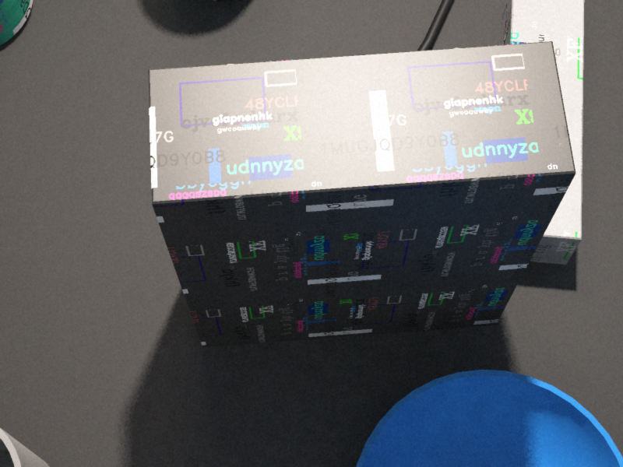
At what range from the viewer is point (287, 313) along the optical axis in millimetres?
590

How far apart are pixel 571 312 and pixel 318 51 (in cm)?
22.5

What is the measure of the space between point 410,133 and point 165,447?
0.854 ft

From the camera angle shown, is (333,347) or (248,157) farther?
(333,347)

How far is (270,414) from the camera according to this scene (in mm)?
625

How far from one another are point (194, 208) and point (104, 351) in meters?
0.217

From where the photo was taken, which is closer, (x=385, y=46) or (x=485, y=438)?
(x=485, y=438)

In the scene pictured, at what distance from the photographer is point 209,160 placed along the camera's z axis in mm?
446

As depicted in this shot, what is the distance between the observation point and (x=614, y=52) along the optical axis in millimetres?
707

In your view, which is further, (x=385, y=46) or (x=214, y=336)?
(x=385, y=46)

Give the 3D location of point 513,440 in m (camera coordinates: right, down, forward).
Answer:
(0.110, 0.113, 0.610)

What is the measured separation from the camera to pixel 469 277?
55.7 cm

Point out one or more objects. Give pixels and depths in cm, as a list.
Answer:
- box [357, 188]: 44.2 cm

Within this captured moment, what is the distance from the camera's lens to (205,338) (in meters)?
0.623

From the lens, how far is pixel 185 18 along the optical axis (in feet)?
2.353

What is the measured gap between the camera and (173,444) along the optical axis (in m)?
0.619

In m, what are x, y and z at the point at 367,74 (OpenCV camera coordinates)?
(0.023, -0.065, 0.460)

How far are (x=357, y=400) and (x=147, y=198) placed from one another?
174mm
